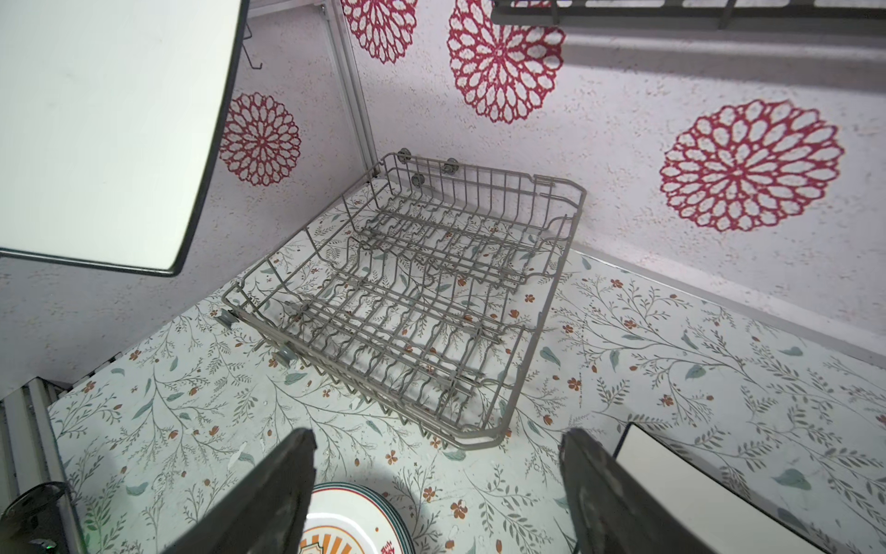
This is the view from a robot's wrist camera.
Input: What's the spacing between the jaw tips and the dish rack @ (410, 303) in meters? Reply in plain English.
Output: I'd put it at 0.437 metres.
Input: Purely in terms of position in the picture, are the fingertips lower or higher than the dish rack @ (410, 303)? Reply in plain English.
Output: The fingertips are lower in the picture.
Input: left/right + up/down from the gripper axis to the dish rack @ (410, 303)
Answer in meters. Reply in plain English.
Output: Move 0.044 metres to the left and 0.199 metres down.
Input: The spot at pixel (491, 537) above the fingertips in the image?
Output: No.
